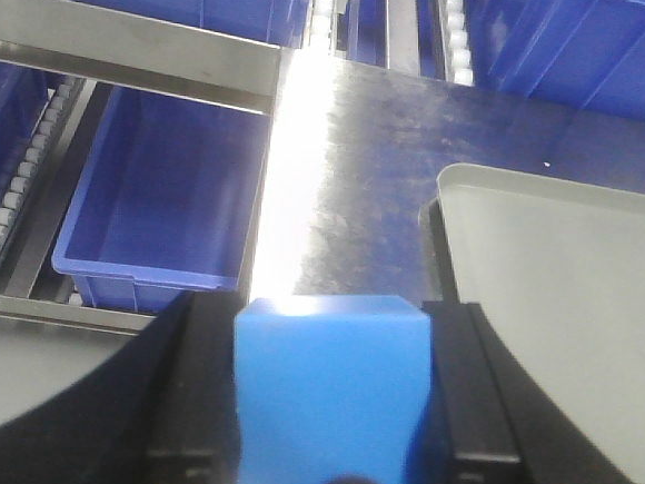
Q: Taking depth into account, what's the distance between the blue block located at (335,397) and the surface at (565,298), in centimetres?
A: Close to 34.1 centimetres.
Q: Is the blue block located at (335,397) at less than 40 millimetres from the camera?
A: No
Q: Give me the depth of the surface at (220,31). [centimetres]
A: That's 53.4 centimetres.
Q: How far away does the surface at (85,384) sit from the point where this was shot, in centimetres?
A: 8.4 centimetres.
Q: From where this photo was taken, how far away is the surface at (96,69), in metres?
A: 0.582 metres, roughly.
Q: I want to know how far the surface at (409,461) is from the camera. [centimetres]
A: I'd estimate 9.7 centimetres.
